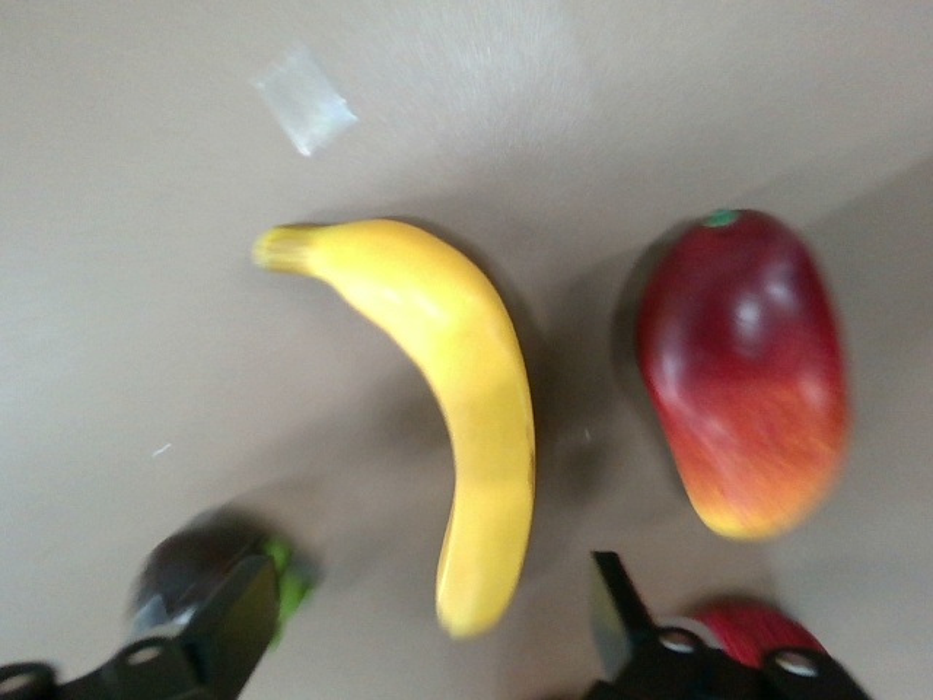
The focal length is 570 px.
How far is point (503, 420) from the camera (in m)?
0.20
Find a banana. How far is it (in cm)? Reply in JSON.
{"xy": [467, 394], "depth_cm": 19.8}
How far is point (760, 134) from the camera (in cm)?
19.3
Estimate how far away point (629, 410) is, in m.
0.23
